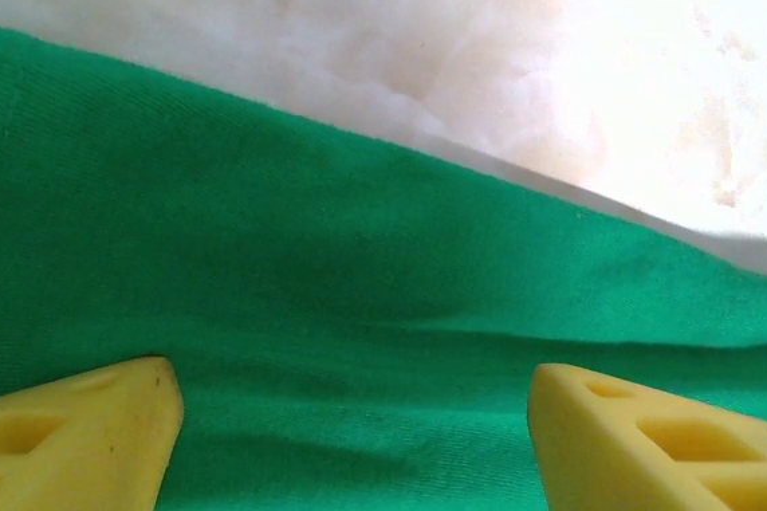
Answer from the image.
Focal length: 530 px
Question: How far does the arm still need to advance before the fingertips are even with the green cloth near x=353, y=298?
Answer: roughly 16 mm

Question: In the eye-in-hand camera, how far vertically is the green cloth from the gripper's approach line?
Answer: up: 7 mm

